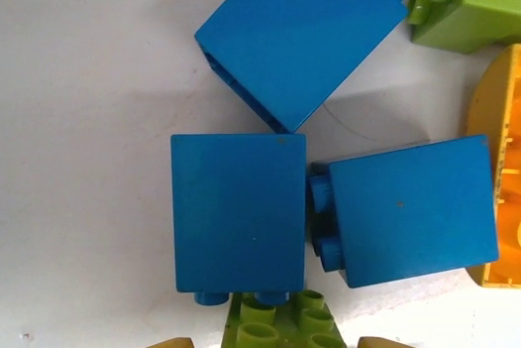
Query: Is the blue brick seen at column 401, row 213 skinnier than 0.6 in?
A: Yes
B: No
Result: B
Query: Is it left or right that the blue brick seen at column 401, row 213 needs to move in order to be horizontally centred in the image?
A: right
B: left
Result: B
